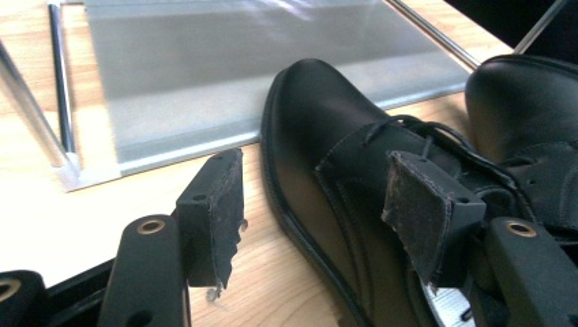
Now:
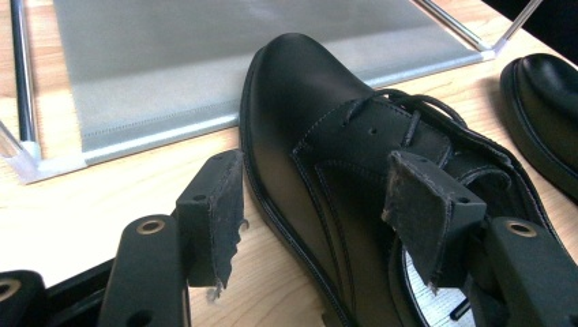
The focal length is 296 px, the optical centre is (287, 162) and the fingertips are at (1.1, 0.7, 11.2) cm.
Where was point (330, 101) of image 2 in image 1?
[349, 124]
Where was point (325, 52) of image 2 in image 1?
[341, 77]
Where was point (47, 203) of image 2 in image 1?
[86, 210]
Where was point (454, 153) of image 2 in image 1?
[464, 173]
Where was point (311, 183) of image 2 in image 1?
[333, 198]
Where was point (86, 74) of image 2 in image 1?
[119, 91]
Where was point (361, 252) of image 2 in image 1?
[380, 261]
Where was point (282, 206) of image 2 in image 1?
[304, 219]
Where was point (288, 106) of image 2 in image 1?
[309, 127]
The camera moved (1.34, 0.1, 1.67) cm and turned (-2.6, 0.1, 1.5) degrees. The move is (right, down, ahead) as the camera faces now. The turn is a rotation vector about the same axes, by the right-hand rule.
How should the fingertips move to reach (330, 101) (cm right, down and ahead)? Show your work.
Same point in image 1: (349, 124)
Lens distortion: small
With the camera's turn undone = (349, 124) rotated by (2.6, -0.1, -1.5) degrees = (348, 109)
Shift in x = 348 − 330 = 18 px
Pixels from centre = 348 − 287 = 61 px
Depth = (focal length × move right − pixels from centre × move ahead) ÷ shift = (296 × 1.34 − 61 × 1.67) ÷ 18 = (396.64 − 101.87) ÷ 18 = 294.77 ÷ 18 = 16.4 cm
Right of the camera = (x − centre x) × depth ÷ focal length = (330 − 287) × 16.4 ÷ 296 = 2.4 cm
Down from the camera = (y − centre y) × depth ÷ focal length = (101 − 162) × 16.4 ÷ 296 = -3.4 cm
Offset = (right, down, depth) − fingertips = (2.4, -3.4, 16.4) − (1.1, 0.7, 11.2) = (1.3, -4.1, 5.2) cm
Is that point where the fingertips would close? no
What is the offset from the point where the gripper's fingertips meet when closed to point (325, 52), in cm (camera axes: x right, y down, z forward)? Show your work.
Same point in image 1: (341, 77)
Lens distortion: small
With the camera's turn undone = (341, 77) rotated by (2.6, -0.1, -1.5) degrees = (339, 61)
Shift in x = 339 − 325 = 14 px
Pixels from centre = 339 − 287 = 52 px
Depth = (focal length × move right − pixels from centre × move ahead) ÷ shift = (296 × 1.34 − 52 × 1.67) ÷ 14 = (396.64 − 86.84) ÷ 14 = 309.8 ÷ 14 = 22.1 cm
Right of the camera = (x − centre x) × depth ÷ focal length = (325 − 287) × 22.1 ÷ 296 = 2.8 cm
Down from the camera = (y − centre y) × depth ÷ focal length = (52 − 162) × 22.1 ÷ 296 = -8.2 cm
Offset = (right, down, depth) − fingertips = (2.8, -8.2, 22.1) − (1.1, 0.7, 11.2) = (1.7, -8.9, 10.9) cm
Is that point where the fingertips would close? no
